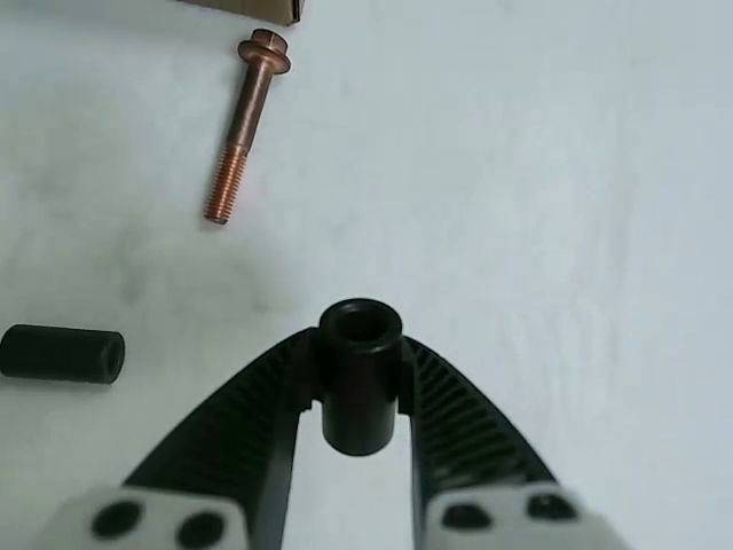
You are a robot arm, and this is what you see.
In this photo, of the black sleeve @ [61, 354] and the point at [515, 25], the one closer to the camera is the black sleeve @ [61, 354].
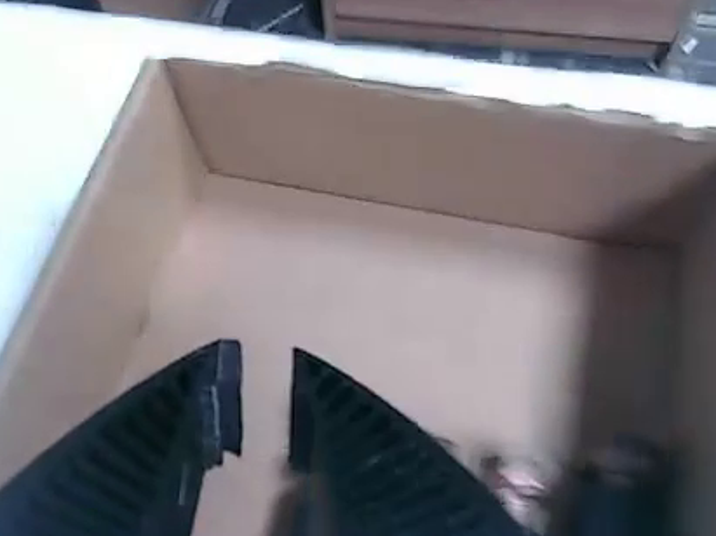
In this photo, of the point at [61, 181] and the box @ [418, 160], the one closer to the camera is the box @ [418, 160].
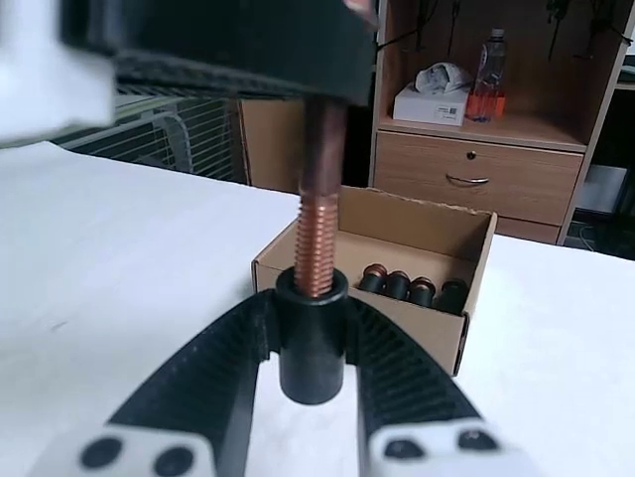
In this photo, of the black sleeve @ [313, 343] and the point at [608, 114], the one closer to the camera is the black sleeve @ [313, 343].
